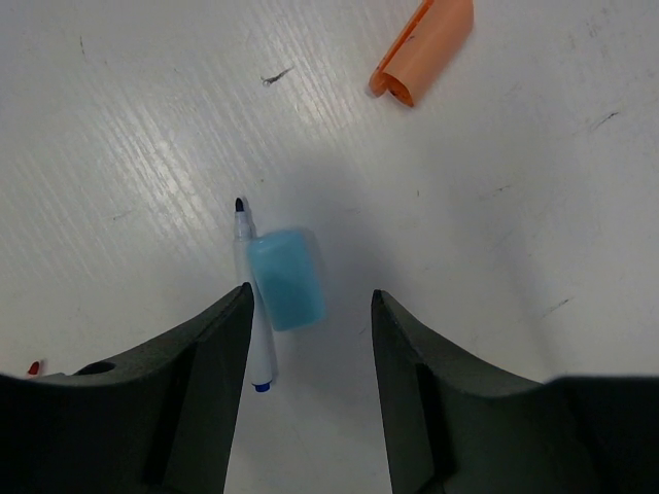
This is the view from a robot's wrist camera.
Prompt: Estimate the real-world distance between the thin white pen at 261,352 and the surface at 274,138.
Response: about 10 cm

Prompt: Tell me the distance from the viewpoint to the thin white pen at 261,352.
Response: about 19 cm

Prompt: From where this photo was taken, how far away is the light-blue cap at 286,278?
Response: about 16 cm

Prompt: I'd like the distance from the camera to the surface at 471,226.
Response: about 18 cm

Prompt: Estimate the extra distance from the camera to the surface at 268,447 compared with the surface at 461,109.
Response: about 3 cm

